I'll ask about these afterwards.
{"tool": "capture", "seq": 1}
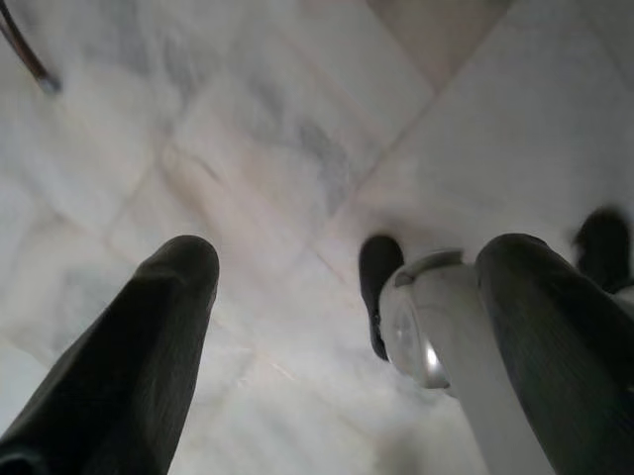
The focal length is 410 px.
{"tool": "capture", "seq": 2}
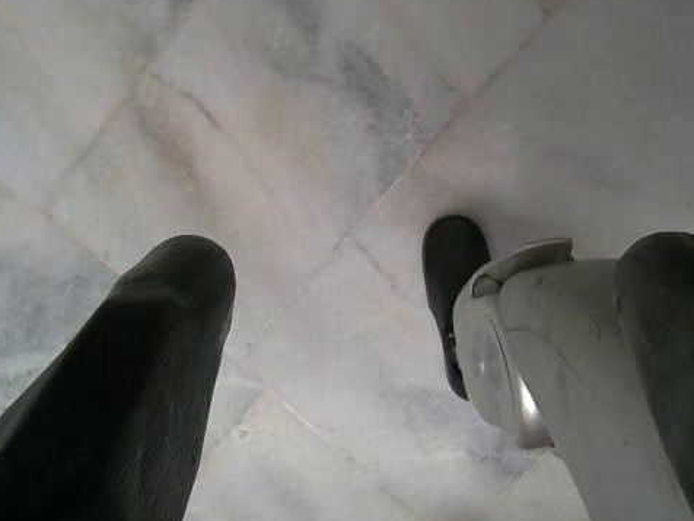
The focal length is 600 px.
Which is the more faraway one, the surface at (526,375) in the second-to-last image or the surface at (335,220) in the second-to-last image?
surface at (335,220) in the second-to-last image
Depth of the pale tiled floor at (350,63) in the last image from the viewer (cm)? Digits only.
58.0
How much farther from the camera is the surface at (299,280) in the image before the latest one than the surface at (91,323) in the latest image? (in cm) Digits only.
54.2
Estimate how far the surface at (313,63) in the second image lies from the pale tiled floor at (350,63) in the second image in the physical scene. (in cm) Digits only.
3.8
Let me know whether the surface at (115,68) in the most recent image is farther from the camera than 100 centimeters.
No.
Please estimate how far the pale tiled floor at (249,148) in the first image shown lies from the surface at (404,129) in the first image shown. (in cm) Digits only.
22.9
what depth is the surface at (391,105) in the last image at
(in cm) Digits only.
58.2
